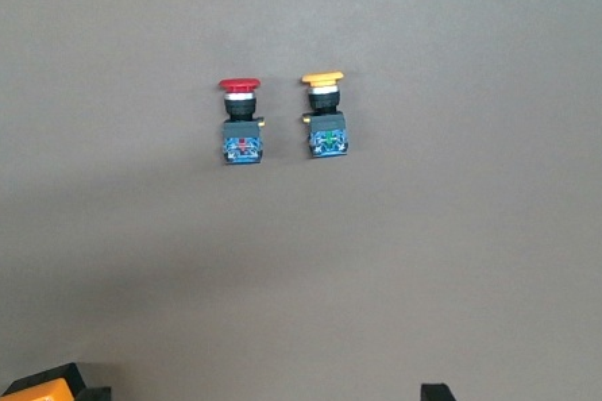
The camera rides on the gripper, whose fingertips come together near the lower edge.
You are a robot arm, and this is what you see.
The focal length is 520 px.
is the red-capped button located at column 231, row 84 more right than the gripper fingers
No.
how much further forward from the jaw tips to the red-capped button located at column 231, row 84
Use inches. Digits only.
12.8
